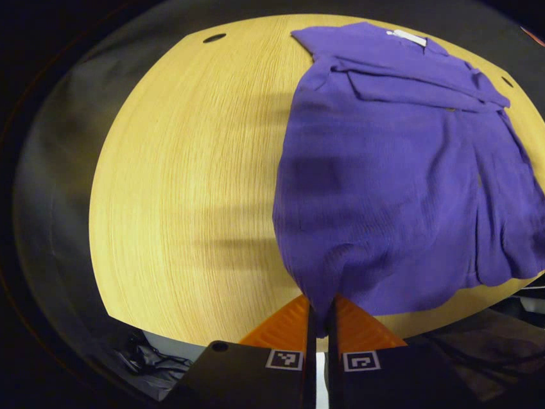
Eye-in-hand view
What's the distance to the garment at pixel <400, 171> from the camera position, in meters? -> 0.162 m.
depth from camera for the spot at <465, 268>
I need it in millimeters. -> 135 mm.
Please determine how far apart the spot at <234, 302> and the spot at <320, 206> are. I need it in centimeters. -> 14.3 cm.
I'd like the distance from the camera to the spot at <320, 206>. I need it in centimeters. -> 16.4 cm.
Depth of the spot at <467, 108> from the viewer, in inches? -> 6.2 in.
